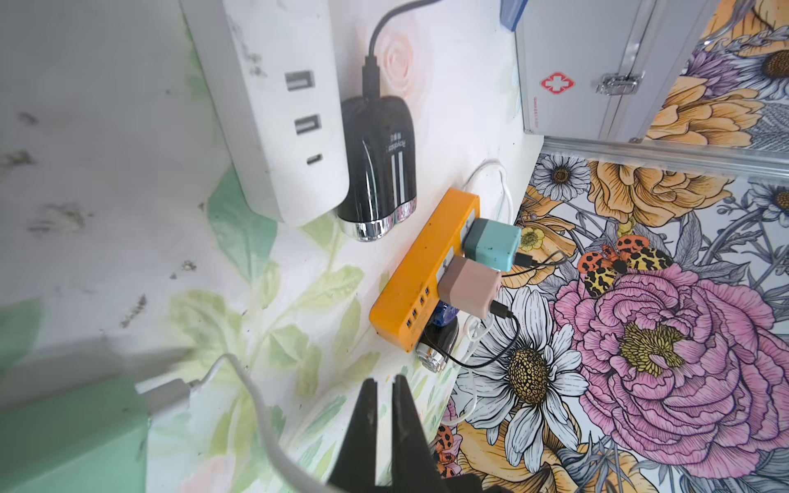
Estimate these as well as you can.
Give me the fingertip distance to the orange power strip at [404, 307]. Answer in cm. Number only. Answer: 13.4
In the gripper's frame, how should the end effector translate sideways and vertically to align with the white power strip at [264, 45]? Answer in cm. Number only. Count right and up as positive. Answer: [-3.8, 10.0]
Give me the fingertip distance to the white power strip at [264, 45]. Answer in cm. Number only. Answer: 11.4
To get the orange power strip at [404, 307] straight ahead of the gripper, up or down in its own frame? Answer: down
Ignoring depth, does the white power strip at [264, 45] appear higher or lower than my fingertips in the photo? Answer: higher
